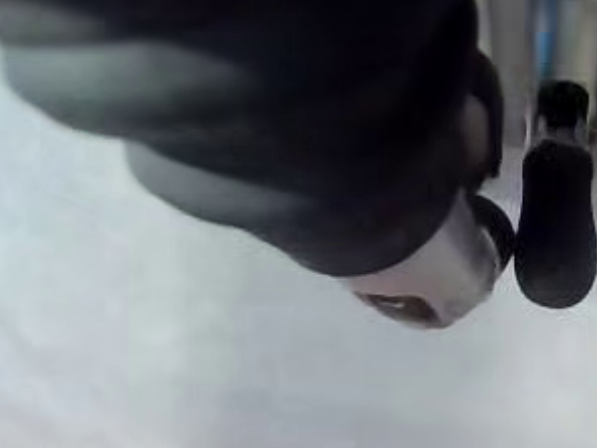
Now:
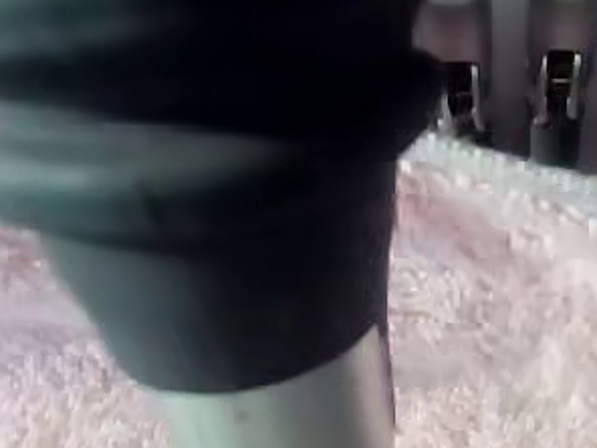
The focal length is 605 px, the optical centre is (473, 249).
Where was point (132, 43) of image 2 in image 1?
on the gripper
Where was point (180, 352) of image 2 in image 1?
on the gripper
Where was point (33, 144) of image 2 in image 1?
moved
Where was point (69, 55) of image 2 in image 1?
on the gripper
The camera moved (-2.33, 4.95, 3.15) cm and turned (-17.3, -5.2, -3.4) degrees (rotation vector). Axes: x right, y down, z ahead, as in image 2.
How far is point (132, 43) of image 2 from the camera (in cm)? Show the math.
Same point in image 1: it moves with the camera, so can't triangulate
Estimated depth ~ 4.7 cm
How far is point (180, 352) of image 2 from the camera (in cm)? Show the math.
Same point in image 1: it moves with the camera, so can't triangulate
Estimated depth ~ 6.0 cm
